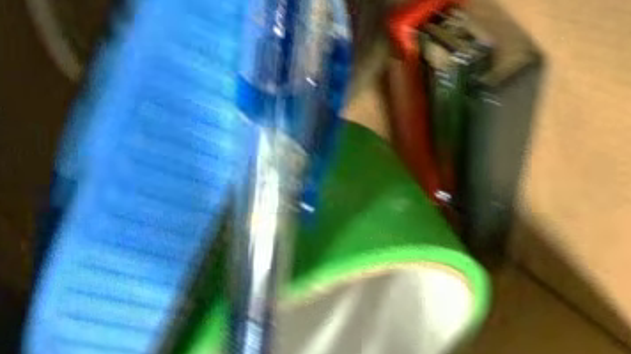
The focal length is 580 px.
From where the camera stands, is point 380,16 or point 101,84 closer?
point 101,84

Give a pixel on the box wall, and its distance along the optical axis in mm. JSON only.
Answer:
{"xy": [628, 105], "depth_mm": 113}

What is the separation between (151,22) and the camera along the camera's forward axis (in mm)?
85

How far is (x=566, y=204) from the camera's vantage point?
0.152 metres

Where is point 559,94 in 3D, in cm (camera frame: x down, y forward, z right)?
(-1.9, 13.0, 5.7)

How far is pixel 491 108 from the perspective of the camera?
13.2 cm

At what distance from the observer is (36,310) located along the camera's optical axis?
0.309ft

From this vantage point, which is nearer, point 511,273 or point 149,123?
point 149,123

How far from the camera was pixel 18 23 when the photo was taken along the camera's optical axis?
145 millimetres

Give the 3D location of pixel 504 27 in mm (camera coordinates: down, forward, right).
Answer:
(-36, 134, 45)

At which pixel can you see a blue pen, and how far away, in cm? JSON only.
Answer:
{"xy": [282, 105], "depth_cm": 9.2}

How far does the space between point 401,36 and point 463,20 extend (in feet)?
0.052

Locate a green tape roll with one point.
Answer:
[362,317]

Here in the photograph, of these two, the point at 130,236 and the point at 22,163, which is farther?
the point at 22,163

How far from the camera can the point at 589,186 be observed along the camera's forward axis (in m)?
0.139

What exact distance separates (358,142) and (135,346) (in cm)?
6.5

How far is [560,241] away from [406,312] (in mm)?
51

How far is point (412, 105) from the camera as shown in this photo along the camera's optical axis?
0.154 m

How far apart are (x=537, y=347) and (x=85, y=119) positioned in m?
0.141

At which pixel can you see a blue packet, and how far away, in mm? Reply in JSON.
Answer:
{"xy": [151, 174], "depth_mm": 93}

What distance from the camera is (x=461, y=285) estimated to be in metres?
0.145
